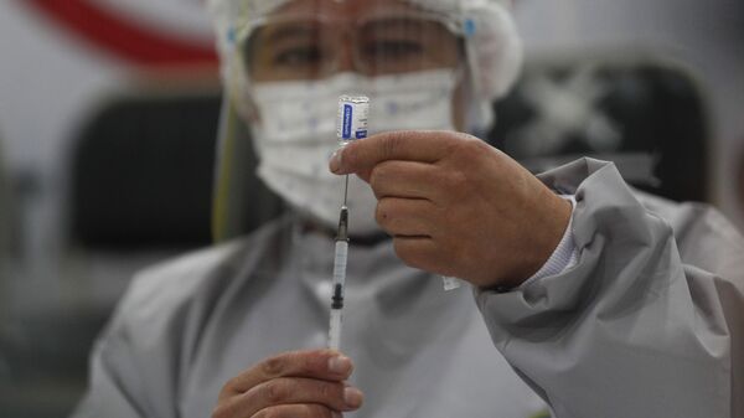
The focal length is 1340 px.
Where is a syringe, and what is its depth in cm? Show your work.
Position in the image: (346, 133)
Endpoints: (334, 349), (354, 98)
Span in pixels = sqrt((354 - 334)^2 + (349 - 98)^2) = 252 px
True span ≈ 13.5 cm
Distance from the camera = focal length * true span / span in pixels = 1340 * 13.5 / 252 = 71.8 cm
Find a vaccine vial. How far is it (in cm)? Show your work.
Position in the image: (352, 118)
Endpoints: (347, 143), (357, 96)
Span in pixels = sqrt((357 - 347)^2 + (143 - 96)^2) = 48 px
True span ≈ 2.6 cm
Distance from the camera = focal length * true span / span in pixels = 1340 * 2.6 / 48 = 72.6 cm
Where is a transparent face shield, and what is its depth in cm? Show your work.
Position in the image: (350, 44)
Endpoints: (241, 51), (456, 39)
Span in pixels = sqrt((456 - 241)^2 + (51 - 39)^2) = 215 px
True span ≈ 14.7 cm
Distance from the camera = focal length * true span / span in pixels = 1340 * 14.7 / 215 = 91.6 cm
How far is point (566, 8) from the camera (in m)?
1.01
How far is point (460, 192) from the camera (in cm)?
71.4
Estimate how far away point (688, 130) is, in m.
1.04
